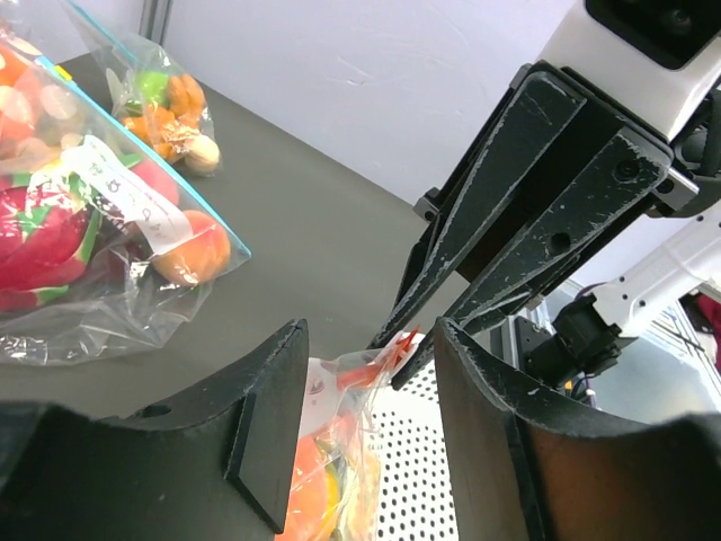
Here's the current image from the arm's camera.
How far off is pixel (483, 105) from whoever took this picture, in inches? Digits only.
28.4
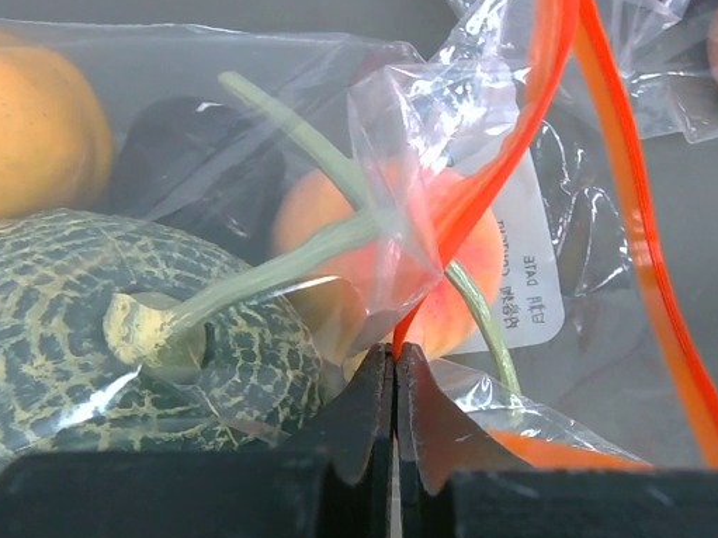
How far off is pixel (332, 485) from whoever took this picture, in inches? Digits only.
1.6
